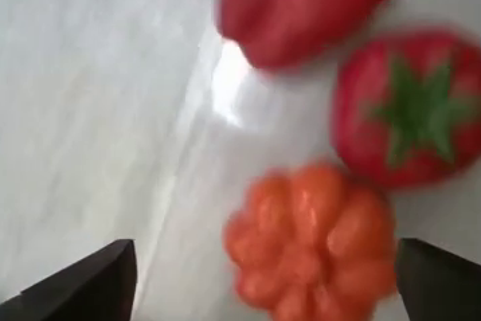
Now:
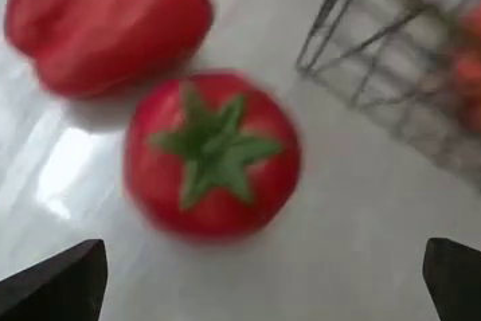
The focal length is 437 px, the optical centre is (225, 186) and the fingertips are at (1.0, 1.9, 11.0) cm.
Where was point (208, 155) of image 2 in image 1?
[413, 120]
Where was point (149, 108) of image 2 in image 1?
[352, 72]
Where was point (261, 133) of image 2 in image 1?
[467, 91]
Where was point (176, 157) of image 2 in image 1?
[381, 124]
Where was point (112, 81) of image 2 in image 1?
[315, 53]
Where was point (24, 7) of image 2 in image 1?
[234, 7]
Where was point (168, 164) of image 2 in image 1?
[373, 129]
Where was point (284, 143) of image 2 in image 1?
out of view
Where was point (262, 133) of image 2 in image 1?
[468, 91]
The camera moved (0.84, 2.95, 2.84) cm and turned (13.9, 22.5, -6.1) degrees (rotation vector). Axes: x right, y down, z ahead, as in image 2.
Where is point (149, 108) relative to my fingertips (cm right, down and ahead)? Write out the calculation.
In image 1: (352, 72)
Lens distortion: small
With the camera's turn undone = (352, 72) rotated by (-13.9, -22.5, 6.1) degrees = (180, 188)
Shift in y = 188 − 108 = 80 px
Pixels from centre = 188 − 186 = 2 px
Depth = (focal length × move down − pixels from centre × move ahead) / shift = (437 × 2.95 − 2 × 2.84) / 80 = (1289.15 − 5.68) / 80 = 1283.47 / 80 = 16.0 cm
Right of the camera = (x − centre x) × depth / focal length = (149 − 225) × 16.0 / 437 = -2.8 cm
Down from the camera = (y − centre y) × depth / focal length = (108 − 186) × 16.0 / 437 = -2.9 cm
From the fingertips = (right, down, depth) − fingertips = (-2.8, -2.9, 16.0) − (1.0, 1.9, 11.0) = (-3.8, -4.8, 5.0) cm
Between the fingers? no
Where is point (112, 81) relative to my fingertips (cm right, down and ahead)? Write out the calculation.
In image 1: (315, 53)
Lens distortion: small
With the camera's turn undone = (315, 53) rotated by (-13.9, -22.5, 6.1) degrees = (148, 165)
Shift in y = 165 − 81 = 84 px
Pixels from centre = 165 − 186 = -21 px
Depth = (focal length × move down − pixels from centre × move ahead) / shift = (437 × 2.95 − (-21) × 2.84) / 84 = (1289.15 − (-59.64)) / 84 = 1348.79 / 84 = 16.1 cm
Right of the camera = (x − centre x) × depth / focal length = (112 − 225) × 16.1 / 437 = -4.2 cm
Down from the camera = (y − centre y) × depth / focal length = (81 − 186) × 16.1 / 437 = -3.9 cm
From the fingertips = (right, down, depth) − fingertips = (-4.2, -3.9, 16.1) − (1.0, 1.9, 11.0) = (-5.2, -5.8, 5.1) cm
Between the fingers? no
